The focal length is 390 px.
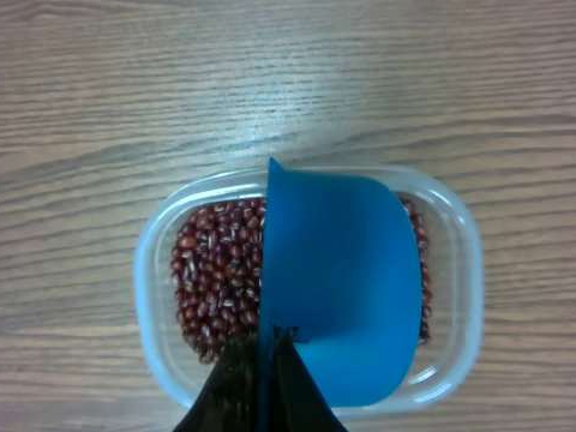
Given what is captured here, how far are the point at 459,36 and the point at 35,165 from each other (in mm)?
274

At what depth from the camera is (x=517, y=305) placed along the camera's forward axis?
0.847 feet

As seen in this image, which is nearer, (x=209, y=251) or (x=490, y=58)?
(x=209, y=251)

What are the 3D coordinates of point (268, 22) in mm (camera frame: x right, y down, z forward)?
(-12, -116, 231)

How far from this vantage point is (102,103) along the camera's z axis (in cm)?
23.6

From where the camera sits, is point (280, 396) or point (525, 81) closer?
point (280, 396)

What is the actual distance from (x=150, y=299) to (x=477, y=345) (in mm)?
154

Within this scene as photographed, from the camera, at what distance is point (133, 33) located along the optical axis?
23.1cm

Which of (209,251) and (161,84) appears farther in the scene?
(161,84)

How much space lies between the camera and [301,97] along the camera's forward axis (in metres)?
0.24

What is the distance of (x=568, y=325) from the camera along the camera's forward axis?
26.1 cm

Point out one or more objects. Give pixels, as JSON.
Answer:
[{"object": "clear tub", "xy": [144, 276]}, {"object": "small blue scoop", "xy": [343, 282]}]

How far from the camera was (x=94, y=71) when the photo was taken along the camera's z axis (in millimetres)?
233

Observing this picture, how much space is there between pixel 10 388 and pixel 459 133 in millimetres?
344

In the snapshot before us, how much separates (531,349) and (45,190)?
334mm

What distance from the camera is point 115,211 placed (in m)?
0.24

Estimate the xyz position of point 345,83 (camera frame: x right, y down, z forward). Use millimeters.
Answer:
(34, -80, 237)

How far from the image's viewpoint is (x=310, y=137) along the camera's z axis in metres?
0.24
